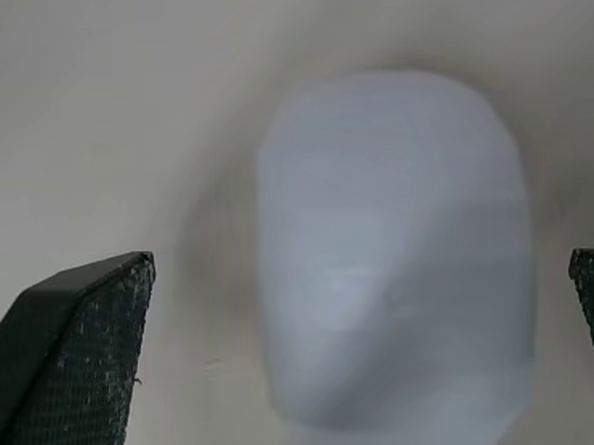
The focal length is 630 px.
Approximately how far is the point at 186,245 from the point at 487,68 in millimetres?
59

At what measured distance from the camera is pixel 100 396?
0.078 metres

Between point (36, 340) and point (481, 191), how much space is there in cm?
6.1

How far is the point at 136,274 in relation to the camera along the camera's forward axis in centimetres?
8.8

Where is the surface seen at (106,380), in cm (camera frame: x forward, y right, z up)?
(7.9, -2.4, -2.0)

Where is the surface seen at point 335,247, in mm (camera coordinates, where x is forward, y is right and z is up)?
(86, 5, -3)

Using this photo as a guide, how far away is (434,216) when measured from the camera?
0.279ft

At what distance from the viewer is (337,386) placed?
85 millimetres

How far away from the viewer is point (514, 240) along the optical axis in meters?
0.089

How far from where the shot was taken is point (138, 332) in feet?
0.289

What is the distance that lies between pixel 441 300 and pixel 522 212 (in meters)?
0.020

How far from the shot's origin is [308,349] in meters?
0.086

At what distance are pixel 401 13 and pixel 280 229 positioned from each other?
0.044 meters

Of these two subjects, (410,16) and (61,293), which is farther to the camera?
(410,16)

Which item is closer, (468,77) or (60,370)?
(60,370)

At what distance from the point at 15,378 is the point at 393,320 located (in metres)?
0.046

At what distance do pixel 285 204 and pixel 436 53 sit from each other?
0.039 m

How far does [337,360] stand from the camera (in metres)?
0.085

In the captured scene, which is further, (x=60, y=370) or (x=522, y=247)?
(x=522, y=247)

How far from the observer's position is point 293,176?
0.092 m

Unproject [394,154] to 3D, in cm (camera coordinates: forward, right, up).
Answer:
(8.8, 1.4, 1.0)
